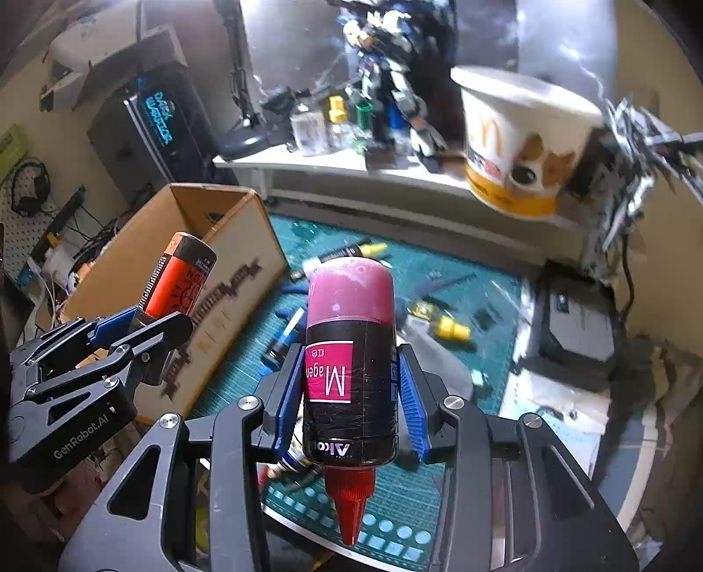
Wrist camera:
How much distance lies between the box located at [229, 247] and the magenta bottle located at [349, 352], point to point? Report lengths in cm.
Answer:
Roughly 28.4 centimetres.
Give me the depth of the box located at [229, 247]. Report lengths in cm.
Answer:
Roughly 32.5 centimetres.
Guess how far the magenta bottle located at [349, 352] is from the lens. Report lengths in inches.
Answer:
Roughly 3.9 inches.
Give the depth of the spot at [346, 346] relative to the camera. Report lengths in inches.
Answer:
Roughly 3.9 inches.
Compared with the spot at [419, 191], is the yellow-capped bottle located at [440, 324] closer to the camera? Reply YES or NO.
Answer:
YES.
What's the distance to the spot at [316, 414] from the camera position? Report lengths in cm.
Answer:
Roughly 9.5 centimetres.
